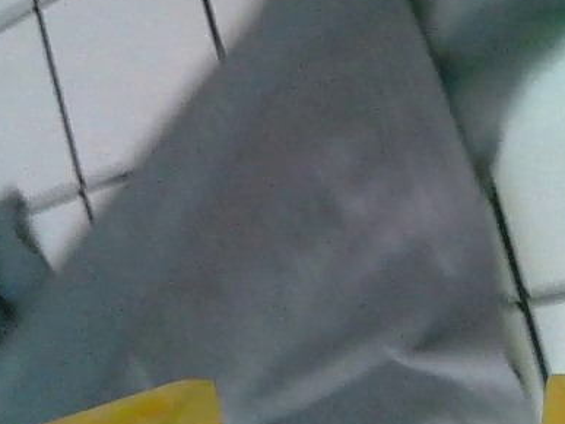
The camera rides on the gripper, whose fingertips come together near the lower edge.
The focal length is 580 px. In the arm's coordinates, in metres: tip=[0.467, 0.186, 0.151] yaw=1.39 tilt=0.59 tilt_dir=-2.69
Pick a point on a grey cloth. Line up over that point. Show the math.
Grey cloth: at (295, 255)
Where the gripper would land: (509, 285)
Gap right in the image ≈ -0.090 m
Gap up in the image ≈ 0.010 m
Image right, in the arm's axes = (cos(yaw), sin(yaw)) = (cos(1.39), sin(1.39)) = (0.180, 0.984)
Image up, in the arm's axes = (-sin(yaw), cos(yaw)) = (-0.984, 0.180)
Move = gap right × image right + gap up × image up = -0.090 × (0.180, 0.984) + 0.010 × (-0.984, 0.180) = (-0.026, -0.087) m
Goal = tip + move = (0.467, 0.186) + (-0.026, -0.087) = (0.441, 0.099) m
Length of the move = √((-0.026)² + (-0.087)²) = 0.091 m
Already lined up (within 0.02 m)? 0.091 ≥ 0.02, so no
